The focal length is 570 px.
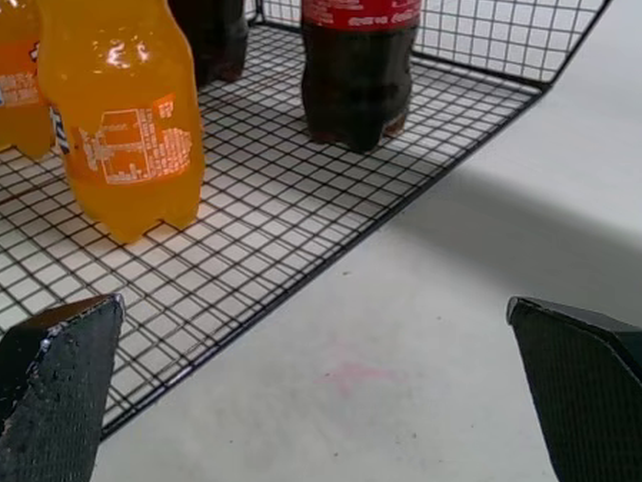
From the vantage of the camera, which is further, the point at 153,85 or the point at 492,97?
the point at 492,97

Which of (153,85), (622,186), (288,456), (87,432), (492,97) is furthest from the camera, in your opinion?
(492,97)

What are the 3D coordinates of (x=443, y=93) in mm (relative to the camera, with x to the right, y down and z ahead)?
(81, -98, 390)

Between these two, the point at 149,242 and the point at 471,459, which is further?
the point at 149,242

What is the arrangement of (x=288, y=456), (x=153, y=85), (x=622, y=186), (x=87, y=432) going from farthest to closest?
(x=622, y=186) → (x=153, y=85) → (x=288, y=456) → (x=87, y=432)

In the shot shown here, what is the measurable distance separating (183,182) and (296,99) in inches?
6.31

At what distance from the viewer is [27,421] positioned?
6.1 centimetres

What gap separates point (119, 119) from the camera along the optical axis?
21.4 centimetres

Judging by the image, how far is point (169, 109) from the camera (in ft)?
0.728

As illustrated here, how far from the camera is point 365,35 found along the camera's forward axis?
283 millimetres

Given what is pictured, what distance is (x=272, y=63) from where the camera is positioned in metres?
0.432

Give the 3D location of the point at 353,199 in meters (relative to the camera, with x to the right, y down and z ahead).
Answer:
(0.016, -0.020, 0.285)

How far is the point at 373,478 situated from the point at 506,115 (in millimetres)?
267

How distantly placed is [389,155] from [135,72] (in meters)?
0.156

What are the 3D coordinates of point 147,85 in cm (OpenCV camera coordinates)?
(-6.7, -6.0, 21.4)

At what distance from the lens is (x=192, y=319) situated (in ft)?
0.704

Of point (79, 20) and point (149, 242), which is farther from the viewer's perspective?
point (149, 242)

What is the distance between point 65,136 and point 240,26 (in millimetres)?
191

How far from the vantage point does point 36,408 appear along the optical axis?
0.209ft

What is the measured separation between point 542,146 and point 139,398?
259mm

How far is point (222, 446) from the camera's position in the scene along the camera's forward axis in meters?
0.169

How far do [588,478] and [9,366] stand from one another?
0.080 meters

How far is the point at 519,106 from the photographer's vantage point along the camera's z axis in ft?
1.220
